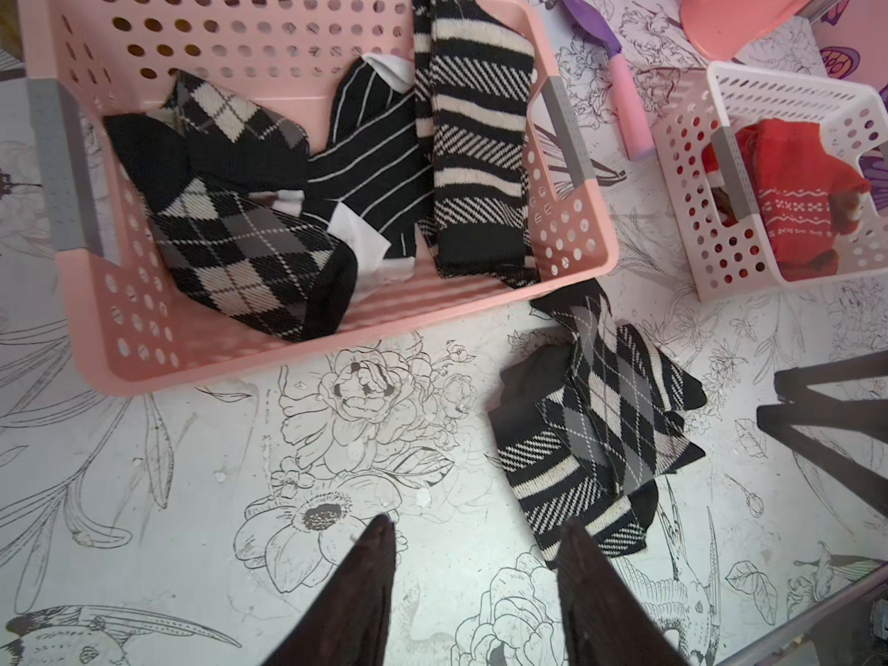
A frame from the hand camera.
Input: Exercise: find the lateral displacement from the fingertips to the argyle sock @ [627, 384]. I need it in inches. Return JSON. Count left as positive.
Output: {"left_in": -5}
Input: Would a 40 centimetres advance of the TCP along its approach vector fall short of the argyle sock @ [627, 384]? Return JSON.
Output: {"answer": false}
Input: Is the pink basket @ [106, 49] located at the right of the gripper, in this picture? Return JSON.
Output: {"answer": false}
